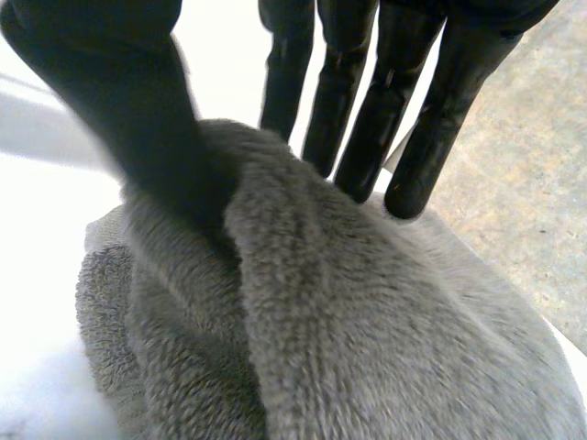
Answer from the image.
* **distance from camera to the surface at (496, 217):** 65.0cm.
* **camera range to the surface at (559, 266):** 56.3cm.
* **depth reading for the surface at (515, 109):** 66.5cm.
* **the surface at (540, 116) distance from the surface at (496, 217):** 19.1cm.
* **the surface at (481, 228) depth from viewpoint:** 66.5cm.
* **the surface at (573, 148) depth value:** 58.1cm.
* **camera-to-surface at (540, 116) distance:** 62.8cm.
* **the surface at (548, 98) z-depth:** 62.6cm.
